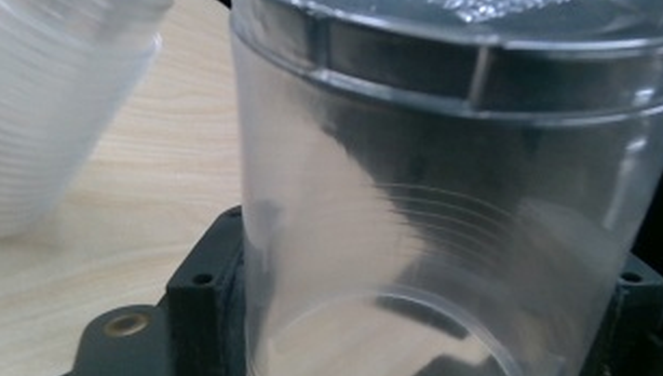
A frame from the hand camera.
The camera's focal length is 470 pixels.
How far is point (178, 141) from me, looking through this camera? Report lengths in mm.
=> 326 mm.
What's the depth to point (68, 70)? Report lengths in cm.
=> 15.3 cm.
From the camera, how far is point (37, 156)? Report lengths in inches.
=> 6.7 in.
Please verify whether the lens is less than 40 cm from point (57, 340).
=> Yes.
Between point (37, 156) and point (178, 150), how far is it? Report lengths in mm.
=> 147 mm.
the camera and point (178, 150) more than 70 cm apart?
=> No.
